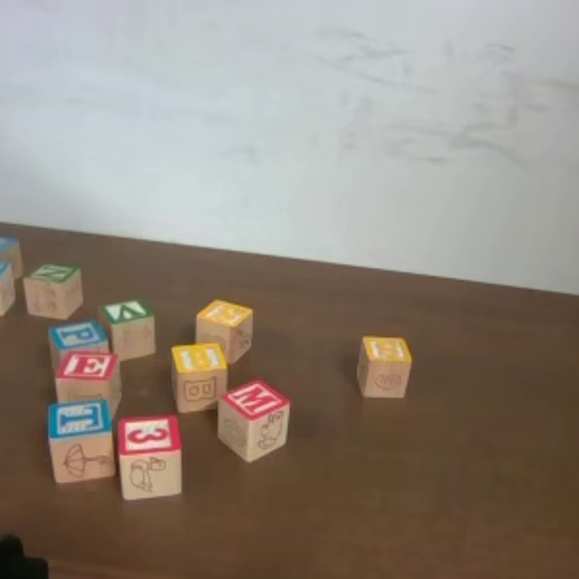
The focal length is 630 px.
is the yellow-faced cube located at (385, 367) over 8 centimetres wide
=> no
From the red-faced cube located at (87, 375), how far is the yellow-faced cube located at (385, 367)? Spell it out.
=> nineteen centimetres
